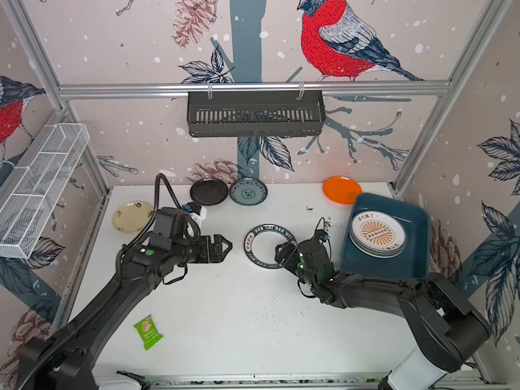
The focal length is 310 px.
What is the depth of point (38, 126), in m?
0.896
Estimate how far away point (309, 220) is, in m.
1.122
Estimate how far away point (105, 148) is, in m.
1.120
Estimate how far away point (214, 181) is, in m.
1.211
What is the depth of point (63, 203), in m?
1.014
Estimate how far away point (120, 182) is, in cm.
124.8
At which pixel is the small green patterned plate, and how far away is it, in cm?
(245, 190), 121.1 cm
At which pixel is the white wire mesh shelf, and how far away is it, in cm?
(12, 233), 70.6 cm
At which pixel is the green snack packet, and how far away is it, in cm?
(146, 327), 86.1 cm
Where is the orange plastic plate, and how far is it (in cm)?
(344, 190), 120.5 cm
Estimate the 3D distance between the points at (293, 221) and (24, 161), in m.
0.838
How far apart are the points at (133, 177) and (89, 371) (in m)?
0.917
